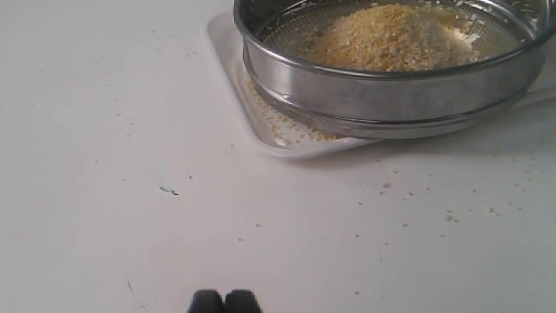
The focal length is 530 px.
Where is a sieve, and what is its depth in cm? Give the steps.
Location: (391, 81)
Edges: (242, 45), (546, 45)
Size in pixels = 546 - 242 = 304 px
Real size ≈ 17.2 cm
Distance from the camera = focal length · real size / size in pixels = 530 · 17.2 / 304 = 30.0 cm
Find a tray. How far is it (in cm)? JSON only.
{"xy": [233, 81], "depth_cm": 39.5}
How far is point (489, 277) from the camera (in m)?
0.261
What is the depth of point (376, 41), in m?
0.362
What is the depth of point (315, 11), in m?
0.447
